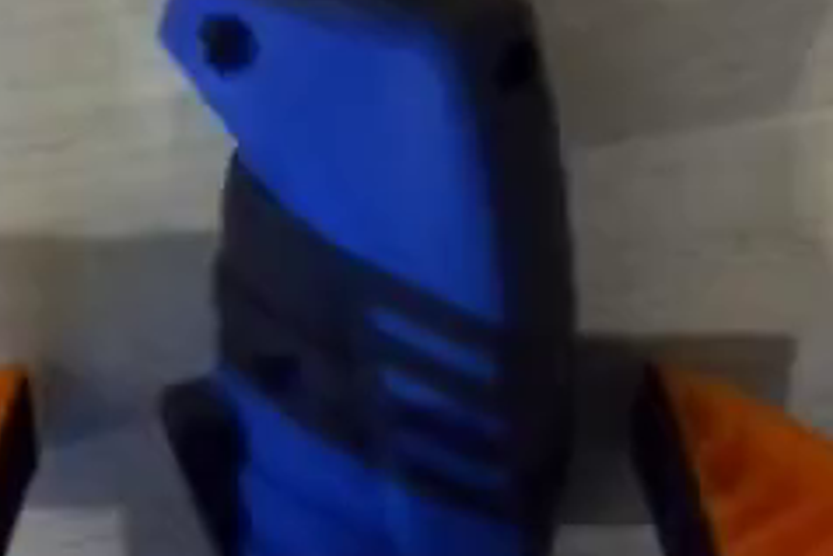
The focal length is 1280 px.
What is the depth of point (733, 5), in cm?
17.4
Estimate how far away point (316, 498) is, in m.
0.167
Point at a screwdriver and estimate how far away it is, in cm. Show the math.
Pixel: (362, 435)
Opposite edges: (184, 472), (565, 468)
Size in pixels = sqrt((565 - 184)^2 + (472 - 468)^2) = 381 px
Real size: about 5.2 cm
Distance = focal length * real size / size in pixels = 1280 * 5.2 / 381 = 17.5 cm
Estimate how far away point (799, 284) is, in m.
0.193
